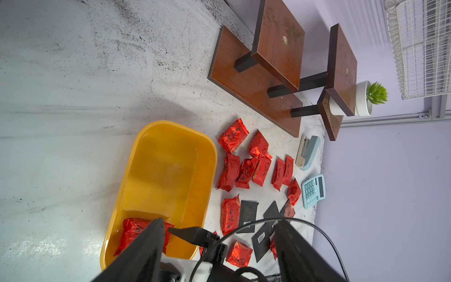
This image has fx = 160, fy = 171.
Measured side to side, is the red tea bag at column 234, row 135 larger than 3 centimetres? yes
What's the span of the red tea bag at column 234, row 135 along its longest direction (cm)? 9 centimetres
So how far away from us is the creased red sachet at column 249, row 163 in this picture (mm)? 467 millimetres
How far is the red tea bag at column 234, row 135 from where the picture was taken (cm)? 44 centimetres
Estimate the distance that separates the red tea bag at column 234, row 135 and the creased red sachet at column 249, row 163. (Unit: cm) 10 centimetres
